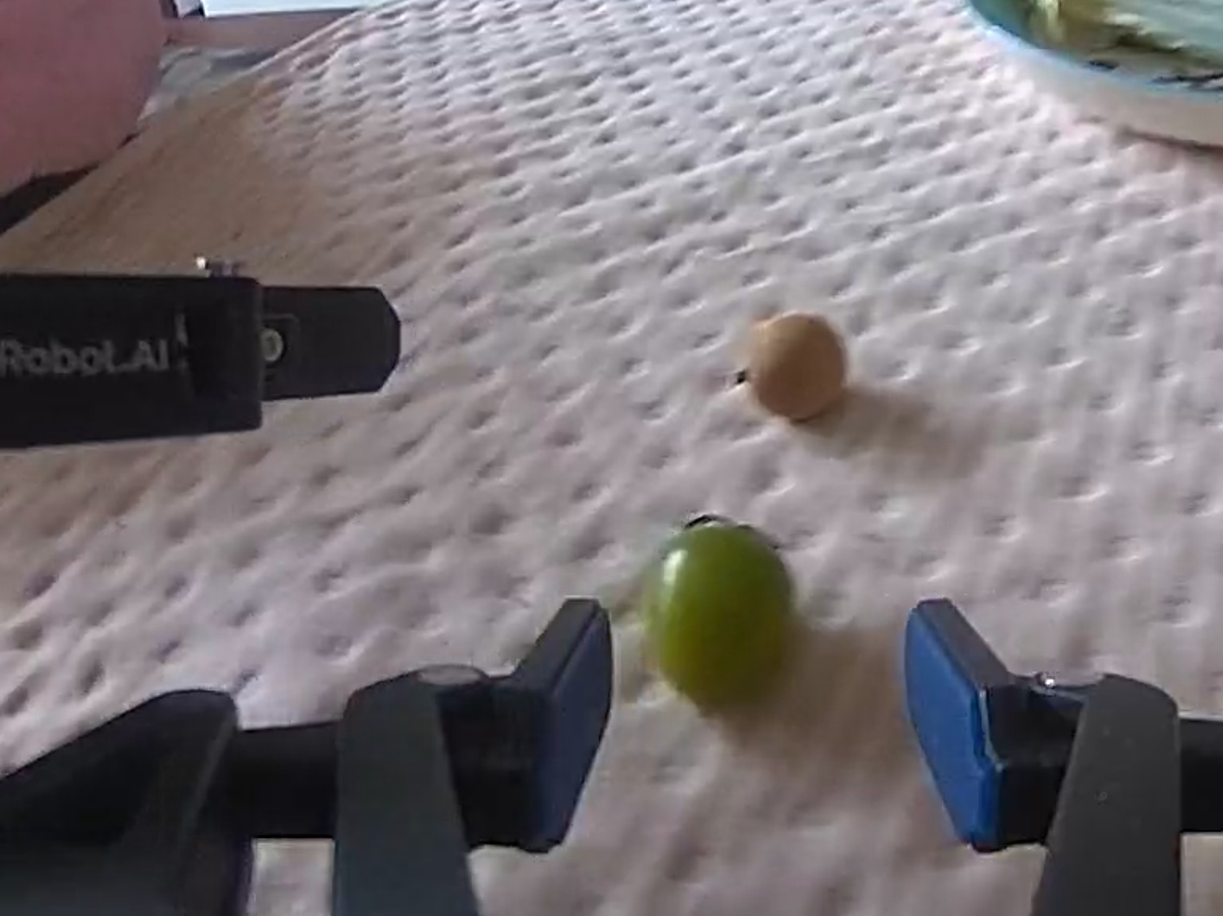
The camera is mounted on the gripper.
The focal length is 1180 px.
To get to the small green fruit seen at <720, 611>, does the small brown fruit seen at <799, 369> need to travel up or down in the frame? Down
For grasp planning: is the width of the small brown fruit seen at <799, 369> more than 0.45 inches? Yep
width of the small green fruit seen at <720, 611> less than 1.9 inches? Yep
